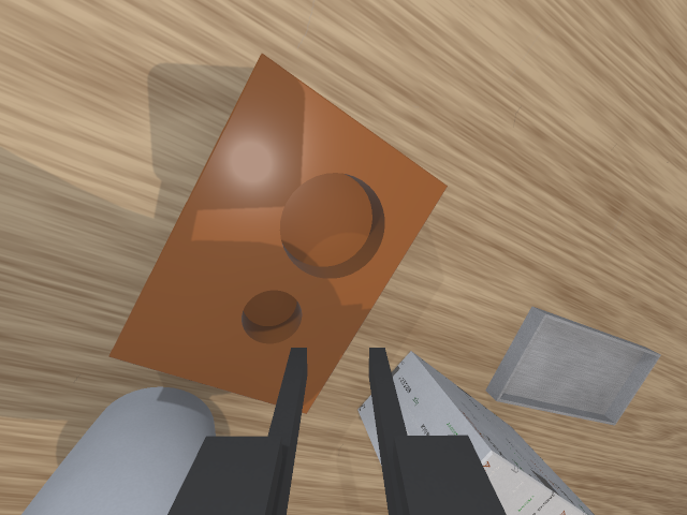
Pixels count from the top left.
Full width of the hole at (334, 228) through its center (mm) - 39 mm
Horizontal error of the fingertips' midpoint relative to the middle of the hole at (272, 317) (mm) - 21 mm
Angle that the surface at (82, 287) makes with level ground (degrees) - 0°
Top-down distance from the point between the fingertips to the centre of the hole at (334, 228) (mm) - 41 mm
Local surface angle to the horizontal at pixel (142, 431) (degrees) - 82°
